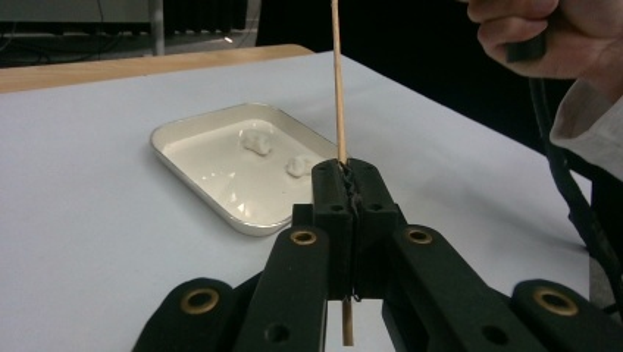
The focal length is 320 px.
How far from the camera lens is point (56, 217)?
0.690ft

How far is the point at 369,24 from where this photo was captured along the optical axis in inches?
40.84

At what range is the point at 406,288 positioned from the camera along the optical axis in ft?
0.21

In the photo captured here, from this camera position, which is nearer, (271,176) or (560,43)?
(560,43)

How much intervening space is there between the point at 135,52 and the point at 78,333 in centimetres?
204.5

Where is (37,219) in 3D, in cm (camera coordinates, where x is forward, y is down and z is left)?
(20.6, 2.8, 17.9)

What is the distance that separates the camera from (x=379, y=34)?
101.9 cm

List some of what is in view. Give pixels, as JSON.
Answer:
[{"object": "wooden skewer", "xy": [337, 72]}]

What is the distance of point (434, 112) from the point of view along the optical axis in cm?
53.6

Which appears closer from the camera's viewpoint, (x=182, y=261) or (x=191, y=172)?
(x=182, y=261)

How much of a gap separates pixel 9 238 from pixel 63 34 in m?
2.07

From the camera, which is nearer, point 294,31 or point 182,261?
point 182,261

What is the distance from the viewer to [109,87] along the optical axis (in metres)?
0.35

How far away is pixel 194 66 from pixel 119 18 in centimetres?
145.6

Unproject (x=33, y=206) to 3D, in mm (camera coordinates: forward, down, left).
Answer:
(213, 20, 188)

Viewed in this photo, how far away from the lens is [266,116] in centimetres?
36.8

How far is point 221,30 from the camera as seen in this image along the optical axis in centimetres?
235.3

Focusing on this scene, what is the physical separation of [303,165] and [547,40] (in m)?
0.21
